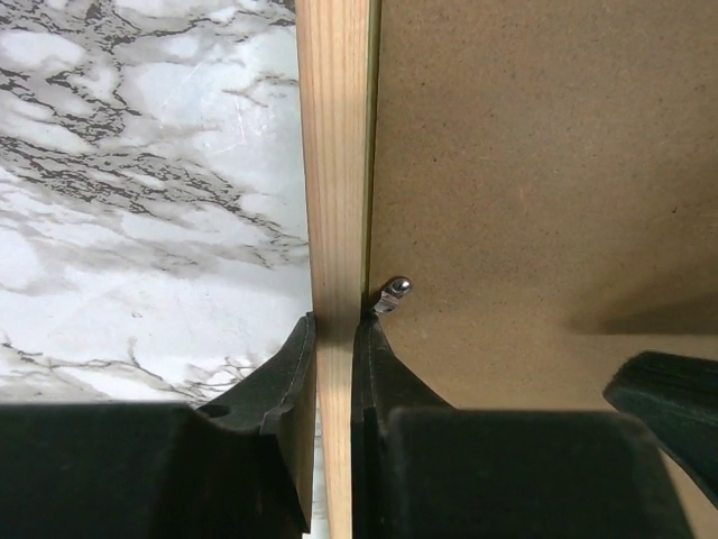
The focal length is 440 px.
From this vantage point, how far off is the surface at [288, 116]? about 11.9 cm
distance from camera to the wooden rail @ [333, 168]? about 11.1 cm
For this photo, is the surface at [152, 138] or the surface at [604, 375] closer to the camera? the surface at [152, 138]
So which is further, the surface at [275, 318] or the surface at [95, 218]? the surface at [275, 318]
